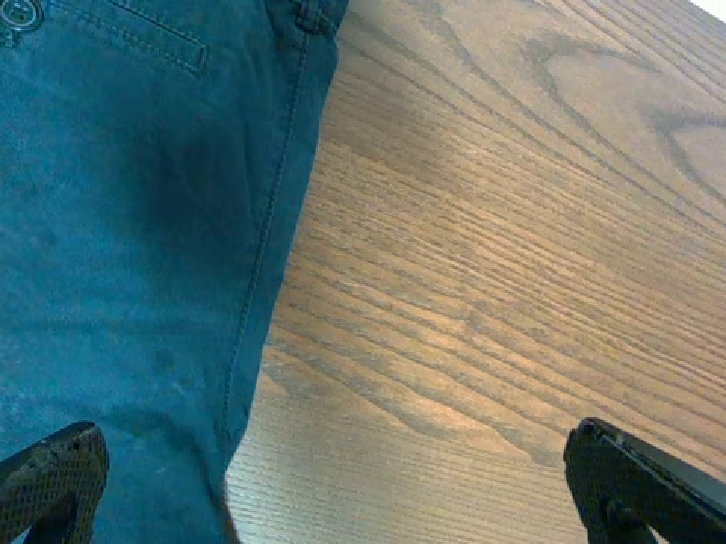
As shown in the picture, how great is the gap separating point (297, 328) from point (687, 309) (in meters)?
0.281

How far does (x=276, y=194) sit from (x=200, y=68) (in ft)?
0.221

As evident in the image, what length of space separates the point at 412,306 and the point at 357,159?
9.0cm

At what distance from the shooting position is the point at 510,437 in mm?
306

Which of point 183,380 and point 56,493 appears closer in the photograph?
point 56,493

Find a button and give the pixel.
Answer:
(12,15)

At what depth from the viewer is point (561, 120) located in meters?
0.330

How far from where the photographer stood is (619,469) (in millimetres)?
81

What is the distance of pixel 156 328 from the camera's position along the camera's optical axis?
21.1 cm

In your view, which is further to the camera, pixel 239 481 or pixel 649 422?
pixel 649 422

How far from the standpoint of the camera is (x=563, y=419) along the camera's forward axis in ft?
1.047

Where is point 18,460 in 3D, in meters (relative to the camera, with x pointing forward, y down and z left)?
(0.070, 0.028, 0.051)

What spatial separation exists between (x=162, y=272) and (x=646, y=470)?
0.622ft

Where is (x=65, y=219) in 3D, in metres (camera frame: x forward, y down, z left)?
(0.184, -0.020, 0.116)

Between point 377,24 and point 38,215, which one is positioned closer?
point 38,215

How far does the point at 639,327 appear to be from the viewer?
34.3 centimetres

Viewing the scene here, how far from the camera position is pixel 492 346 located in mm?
305

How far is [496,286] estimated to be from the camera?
0.308 meters
